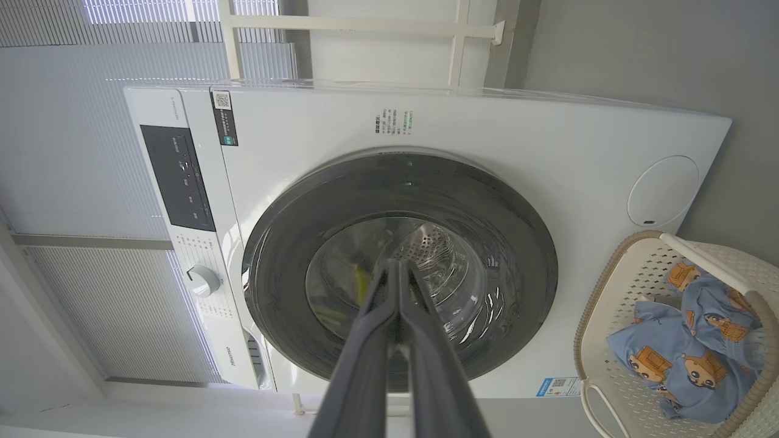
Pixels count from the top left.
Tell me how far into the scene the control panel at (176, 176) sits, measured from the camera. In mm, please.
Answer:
I'd estimate 407 millimetres.
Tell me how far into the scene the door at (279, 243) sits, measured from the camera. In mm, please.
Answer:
I'd estimate 402 millimetres.
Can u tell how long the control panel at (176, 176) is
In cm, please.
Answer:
Probably 14.6 centimetres.
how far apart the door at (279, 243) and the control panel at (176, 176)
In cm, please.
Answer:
They're about 17.1 centimetres apart.
